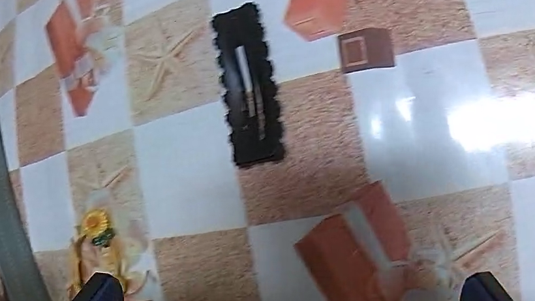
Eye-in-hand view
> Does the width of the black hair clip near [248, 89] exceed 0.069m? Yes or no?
No
